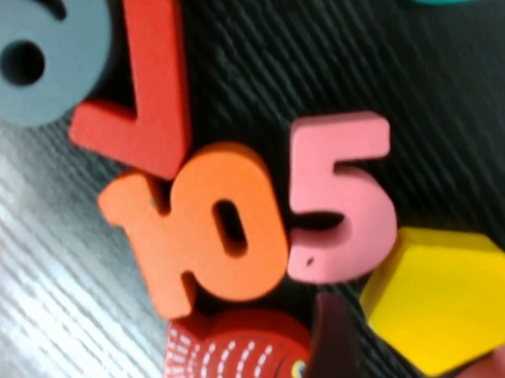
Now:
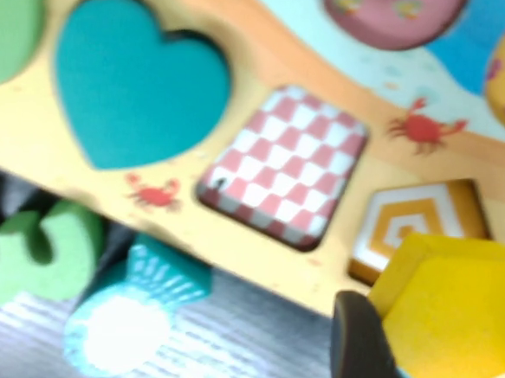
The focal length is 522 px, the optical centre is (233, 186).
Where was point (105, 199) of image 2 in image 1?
out of view
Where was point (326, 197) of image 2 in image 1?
out of view
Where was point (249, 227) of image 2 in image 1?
out of view
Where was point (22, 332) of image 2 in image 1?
out of view
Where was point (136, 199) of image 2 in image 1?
out of view
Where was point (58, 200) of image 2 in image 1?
out of view
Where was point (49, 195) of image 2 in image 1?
out of view
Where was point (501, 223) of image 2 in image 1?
out of view
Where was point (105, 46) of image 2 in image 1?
out of view
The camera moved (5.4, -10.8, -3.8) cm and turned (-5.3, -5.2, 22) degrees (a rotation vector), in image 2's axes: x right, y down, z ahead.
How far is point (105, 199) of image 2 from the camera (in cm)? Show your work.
Match in image 1: out of view, so can't triangulate
Depth ≈ 12.4 cm
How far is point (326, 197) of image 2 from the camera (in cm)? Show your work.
Match in image 1: out of view, so can't triangulate
Depth ≈ 12.8 cm
